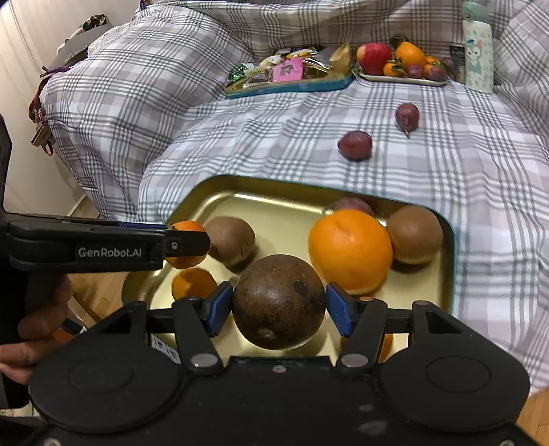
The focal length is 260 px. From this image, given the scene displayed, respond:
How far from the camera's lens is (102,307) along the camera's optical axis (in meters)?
1.034

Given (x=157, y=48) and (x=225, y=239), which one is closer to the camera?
(x=225, y=239)

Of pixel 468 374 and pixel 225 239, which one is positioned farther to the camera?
pixel 225 239

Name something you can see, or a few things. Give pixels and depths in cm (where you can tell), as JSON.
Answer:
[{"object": "reddish fruit", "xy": [350, 203]}, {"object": "kiwi", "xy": [230, 240], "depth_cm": 24.1}, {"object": "large orange", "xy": [350, 250], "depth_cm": 18.6}, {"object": "dark brown round fruit", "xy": [278, 302], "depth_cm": 11.8}, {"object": "plaid bedding", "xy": [274, 137], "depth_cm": 38.8}]

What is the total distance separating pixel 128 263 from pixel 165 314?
0.040 m

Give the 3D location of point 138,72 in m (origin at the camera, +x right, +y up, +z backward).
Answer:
(-0.321, 0.345, -0.435)

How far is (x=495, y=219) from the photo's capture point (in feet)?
0.640

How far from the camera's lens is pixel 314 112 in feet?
1.347

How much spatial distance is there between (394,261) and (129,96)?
562 mm

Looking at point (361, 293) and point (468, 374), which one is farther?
point (361, 293)

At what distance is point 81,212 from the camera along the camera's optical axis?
4.780ft

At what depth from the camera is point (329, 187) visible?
0.884 ft

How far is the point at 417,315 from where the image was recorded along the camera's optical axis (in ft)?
0.253

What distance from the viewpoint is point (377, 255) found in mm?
184

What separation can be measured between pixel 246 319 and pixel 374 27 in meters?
0.636

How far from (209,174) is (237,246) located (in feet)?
0.556

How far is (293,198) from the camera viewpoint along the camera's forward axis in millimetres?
302

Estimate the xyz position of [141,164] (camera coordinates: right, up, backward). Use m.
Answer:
(-0.306, 0.133, -0.491)
